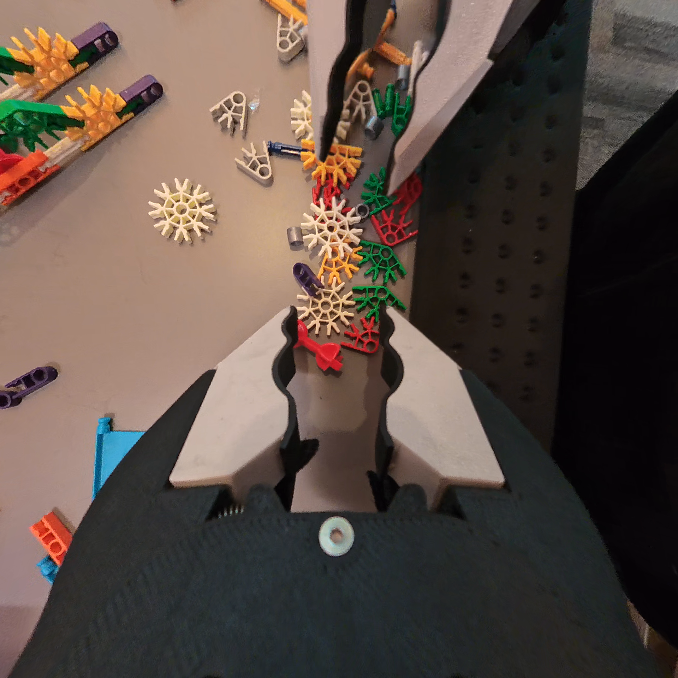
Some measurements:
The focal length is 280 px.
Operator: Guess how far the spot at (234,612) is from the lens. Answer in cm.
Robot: Around 4.1 centimetres.
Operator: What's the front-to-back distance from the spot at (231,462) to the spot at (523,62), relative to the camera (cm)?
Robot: Around 11.2 centimetres deeper.
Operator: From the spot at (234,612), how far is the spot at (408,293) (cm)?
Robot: Close to 17.8 centimetres.
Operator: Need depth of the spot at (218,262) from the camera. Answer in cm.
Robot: It's about 18.0 centimetres away.
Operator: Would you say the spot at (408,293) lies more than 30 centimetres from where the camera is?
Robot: No.
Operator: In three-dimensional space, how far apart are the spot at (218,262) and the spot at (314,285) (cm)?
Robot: About 6.2 centimetres, straight-line.
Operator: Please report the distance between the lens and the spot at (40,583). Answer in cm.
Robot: Estimated at 17.0 centimetres.
